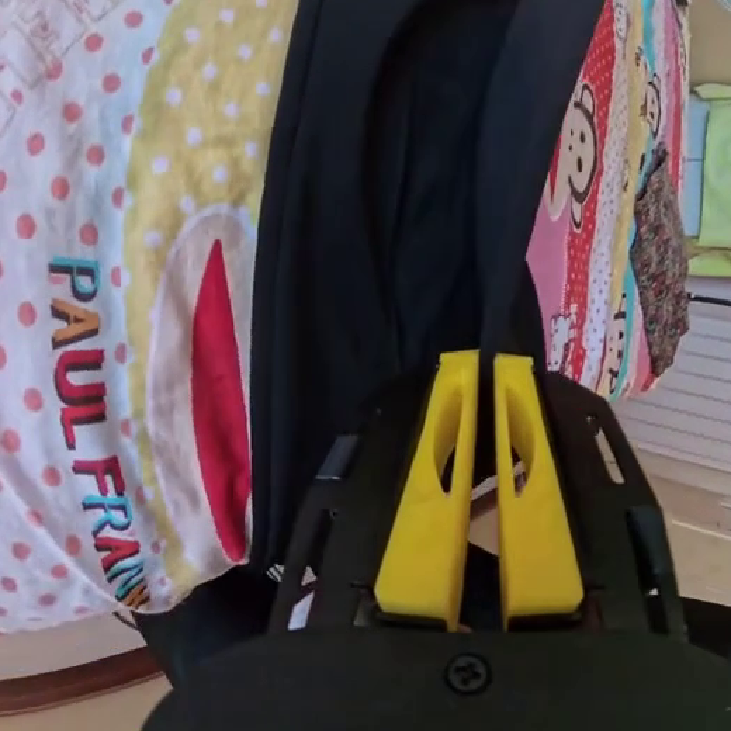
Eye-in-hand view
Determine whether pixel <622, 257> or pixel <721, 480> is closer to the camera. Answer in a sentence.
It's pixel <622, 257>.

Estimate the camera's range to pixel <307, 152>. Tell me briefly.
About 7.1 in from the camera.

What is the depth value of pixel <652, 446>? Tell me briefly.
About 72.9 in.

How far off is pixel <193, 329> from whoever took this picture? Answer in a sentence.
Its depth is about 7.1 in.

